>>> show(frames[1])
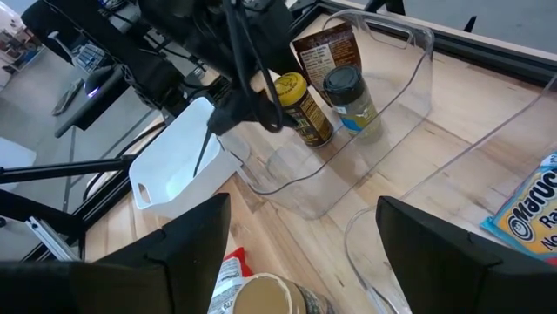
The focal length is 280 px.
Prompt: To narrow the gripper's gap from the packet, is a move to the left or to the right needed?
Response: right

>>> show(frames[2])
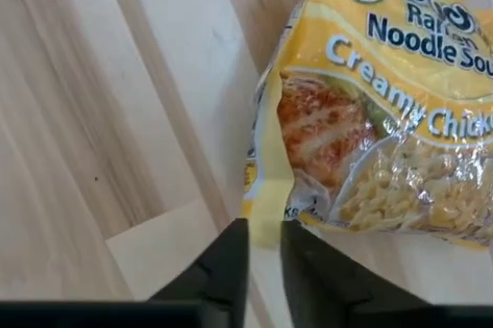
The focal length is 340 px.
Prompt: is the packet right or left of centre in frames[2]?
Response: right

